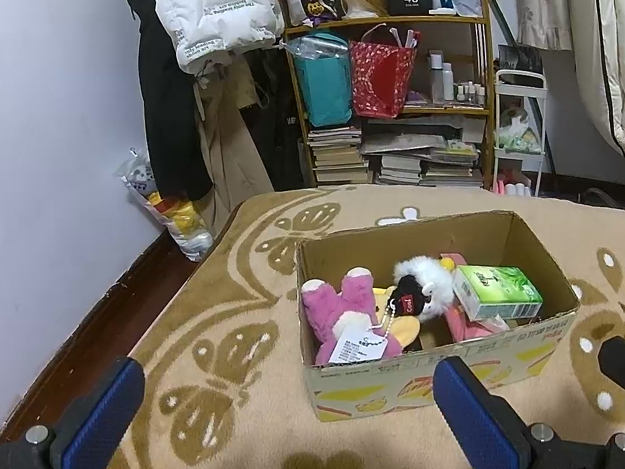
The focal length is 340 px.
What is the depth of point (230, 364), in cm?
39.1
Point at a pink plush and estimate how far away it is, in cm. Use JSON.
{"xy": [332, 313], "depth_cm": 28.4}
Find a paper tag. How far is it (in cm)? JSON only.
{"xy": [356, 345], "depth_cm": 27.5}
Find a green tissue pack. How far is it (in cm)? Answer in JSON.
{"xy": [489, 292], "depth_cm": 25.0}
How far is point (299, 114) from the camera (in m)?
1.14
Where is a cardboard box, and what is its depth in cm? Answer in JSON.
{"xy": [489, 237], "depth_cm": 33.5}
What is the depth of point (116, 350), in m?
1.08
